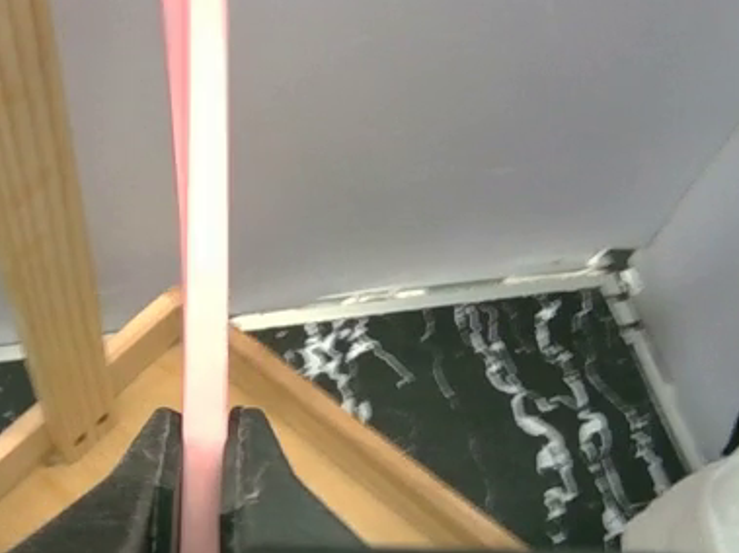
the point at (x=392, y=180) observed depth ... 60.5 cm
straight-line distance the point at (x=480, y=378) to the point at (x=392, y=180) ... 17.4 cm
camera range to the point at (x=55, y=263) ... 40.1 cm
camera-to-point at (x=720, y=437) distance ... 65.5 cm
